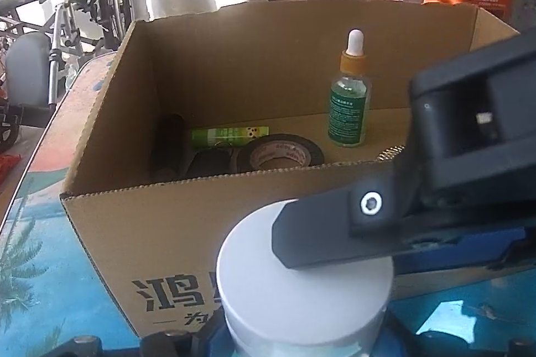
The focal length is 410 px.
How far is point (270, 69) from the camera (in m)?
0.343
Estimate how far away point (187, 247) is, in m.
0.169
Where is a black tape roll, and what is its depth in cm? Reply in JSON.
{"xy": [276, 146], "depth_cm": 32.6}
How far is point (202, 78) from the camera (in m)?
0.335
